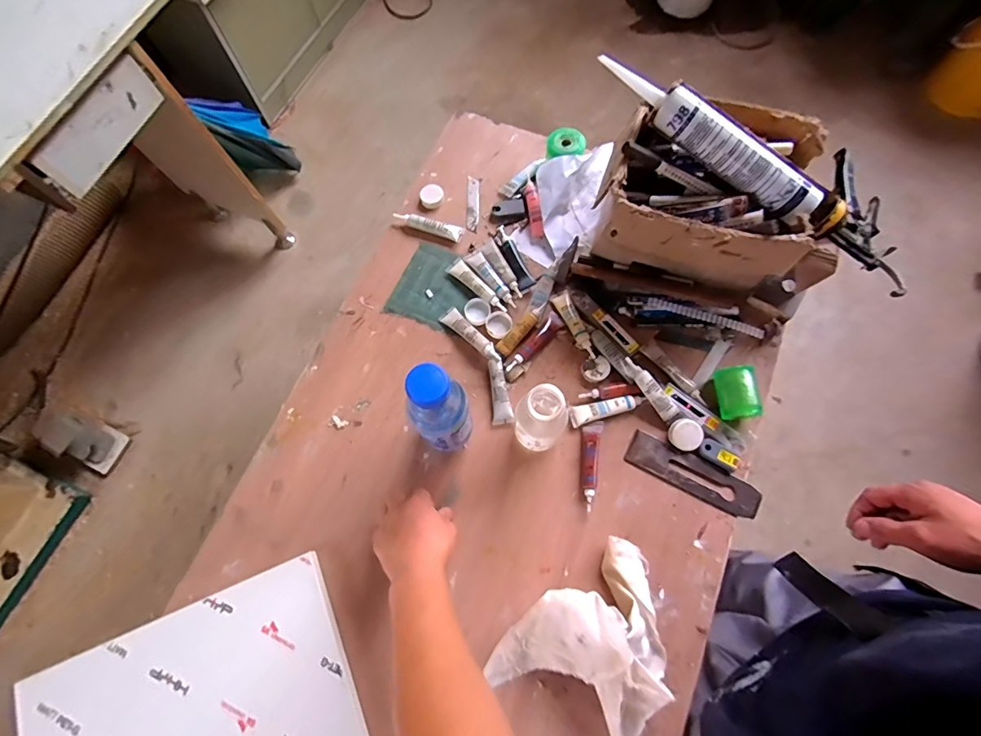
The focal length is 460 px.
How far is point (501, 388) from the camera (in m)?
0.599
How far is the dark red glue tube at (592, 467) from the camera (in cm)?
57.8
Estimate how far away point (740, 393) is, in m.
0.578
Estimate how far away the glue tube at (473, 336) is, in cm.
63.4
